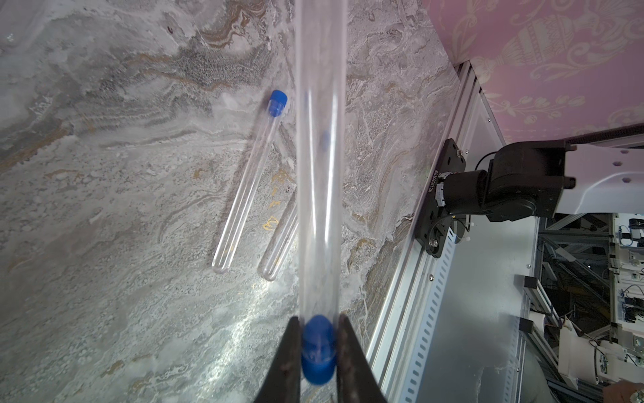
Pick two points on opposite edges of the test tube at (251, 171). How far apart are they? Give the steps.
Physical span ≈ 16.2 cm
Edge pixels: (218, 273), (279, 91)
Span in the image = √((279 − 218)² + (273 − 91)²) = 192 px
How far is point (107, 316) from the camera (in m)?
0.148
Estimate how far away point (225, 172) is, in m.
0.195
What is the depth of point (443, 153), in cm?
40.1
